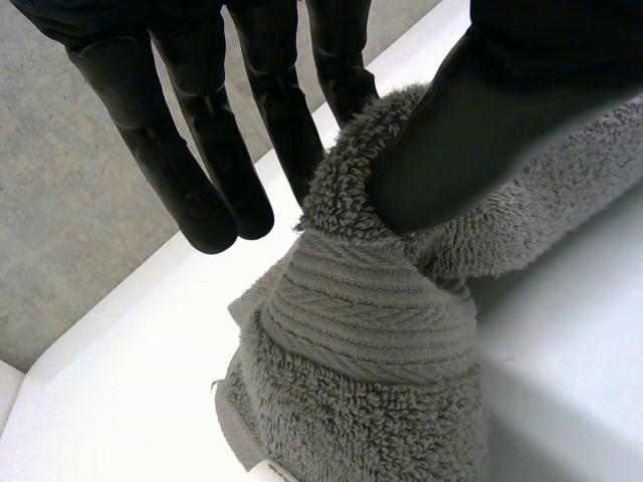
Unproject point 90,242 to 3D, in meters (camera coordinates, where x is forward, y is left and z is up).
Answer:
(0.642, 0.379, 0.003)

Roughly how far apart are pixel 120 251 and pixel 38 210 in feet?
0.43

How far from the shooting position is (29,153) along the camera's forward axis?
578mm

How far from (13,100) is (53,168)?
10.1 centimetres

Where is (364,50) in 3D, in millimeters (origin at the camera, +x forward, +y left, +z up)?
(783, -83, 387)

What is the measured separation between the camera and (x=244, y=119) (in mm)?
708

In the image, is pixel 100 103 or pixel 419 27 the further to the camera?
pixel 419 27

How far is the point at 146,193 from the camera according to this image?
2.174ft

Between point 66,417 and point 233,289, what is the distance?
229 mm

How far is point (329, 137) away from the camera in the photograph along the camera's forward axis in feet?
1.92

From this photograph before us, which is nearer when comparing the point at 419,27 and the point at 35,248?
the point at 35,248

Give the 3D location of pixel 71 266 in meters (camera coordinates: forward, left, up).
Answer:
(0.637, 0.408, -0.036)

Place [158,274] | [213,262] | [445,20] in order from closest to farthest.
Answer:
[213,262] < [158,274] < [445,20]

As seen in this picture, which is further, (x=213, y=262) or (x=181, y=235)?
(x=181, y=235)

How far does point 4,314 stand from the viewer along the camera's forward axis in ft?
2.00

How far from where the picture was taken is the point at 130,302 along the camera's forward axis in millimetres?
570

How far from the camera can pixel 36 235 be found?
606 mm

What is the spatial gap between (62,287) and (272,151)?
41.9 centimetres

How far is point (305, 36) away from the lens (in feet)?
2.36

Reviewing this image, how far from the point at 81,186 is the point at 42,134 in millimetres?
89

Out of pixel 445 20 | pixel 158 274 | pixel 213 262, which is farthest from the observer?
pixel 445 20

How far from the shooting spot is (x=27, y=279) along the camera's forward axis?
0.61 meters

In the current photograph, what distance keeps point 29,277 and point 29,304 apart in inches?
1.78
